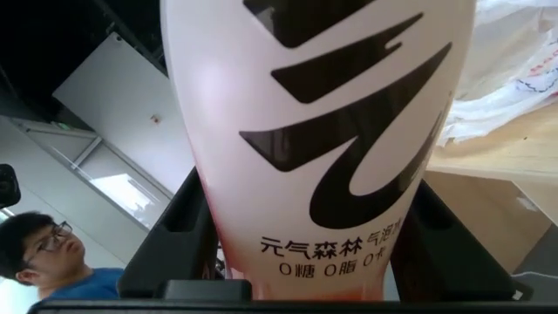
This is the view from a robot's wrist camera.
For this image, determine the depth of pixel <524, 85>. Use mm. 381 mm
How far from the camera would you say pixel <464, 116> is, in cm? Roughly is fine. 44 cm
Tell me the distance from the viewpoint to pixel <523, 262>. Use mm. 1194 mm
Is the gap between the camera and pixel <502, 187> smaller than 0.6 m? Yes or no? No
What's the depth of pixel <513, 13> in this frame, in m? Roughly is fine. 0.52 m
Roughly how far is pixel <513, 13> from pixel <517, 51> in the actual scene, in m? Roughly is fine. 0.08 m
